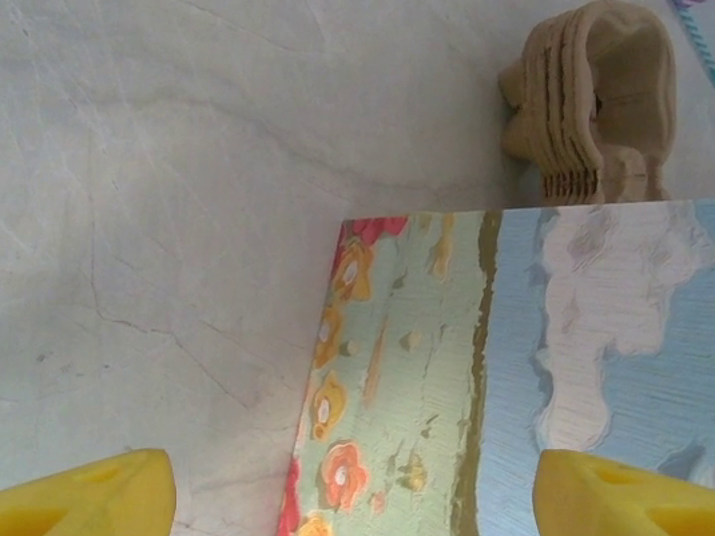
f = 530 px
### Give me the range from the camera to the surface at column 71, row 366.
about 24 centimeters

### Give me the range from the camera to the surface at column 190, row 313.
about 27 centimeters

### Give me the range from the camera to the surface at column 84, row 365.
about 24 centimeters

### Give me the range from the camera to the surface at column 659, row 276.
about 15 centimeters

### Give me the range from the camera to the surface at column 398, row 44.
about 33 centimeters

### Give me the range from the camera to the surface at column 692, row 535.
about 7 centimeters

